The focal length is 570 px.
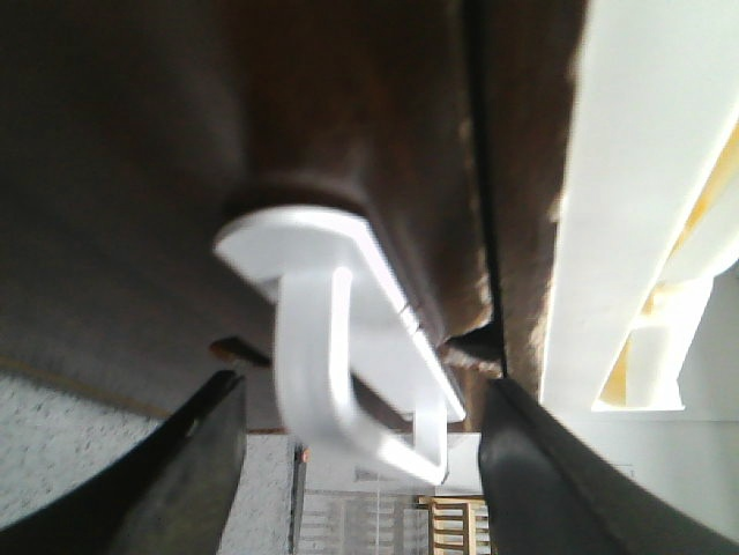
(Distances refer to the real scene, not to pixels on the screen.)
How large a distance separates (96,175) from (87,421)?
0.782 feet

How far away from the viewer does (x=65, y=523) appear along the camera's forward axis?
0.063 metres

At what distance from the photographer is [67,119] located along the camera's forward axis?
0.249 ft

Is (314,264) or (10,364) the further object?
(10,364)

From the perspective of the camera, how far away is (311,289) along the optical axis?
0.333ft

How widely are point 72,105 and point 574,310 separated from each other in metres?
0.143

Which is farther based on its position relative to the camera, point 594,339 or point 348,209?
point 594,339

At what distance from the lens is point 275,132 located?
79 mm

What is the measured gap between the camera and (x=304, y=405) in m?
0.097

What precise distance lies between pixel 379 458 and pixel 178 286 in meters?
0.058

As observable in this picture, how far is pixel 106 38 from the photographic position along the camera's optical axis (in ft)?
0.211

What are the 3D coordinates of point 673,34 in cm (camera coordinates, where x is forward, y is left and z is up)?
(8.0, -4.2, 3.1)

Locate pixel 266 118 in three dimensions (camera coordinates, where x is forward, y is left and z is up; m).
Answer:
(0.076, 0.014, 0.018)

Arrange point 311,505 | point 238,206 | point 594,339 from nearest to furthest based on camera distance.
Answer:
point 238,206 → point 594,339 → point 311,505

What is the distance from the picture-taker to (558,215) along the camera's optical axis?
0.109 metres

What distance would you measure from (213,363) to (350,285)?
94mm

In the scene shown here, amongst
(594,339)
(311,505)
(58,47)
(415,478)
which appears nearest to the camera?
(58,47)

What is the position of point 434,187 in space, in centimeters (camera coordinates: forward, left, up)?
(9.4, -1.1, 1.1)

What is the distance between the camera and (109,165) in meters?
0.085

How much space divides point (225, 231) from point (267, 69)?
44 mm

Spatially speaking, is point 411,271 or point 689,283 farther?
point 689,283

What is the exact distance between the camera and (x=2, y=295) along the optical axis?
0.132 meters
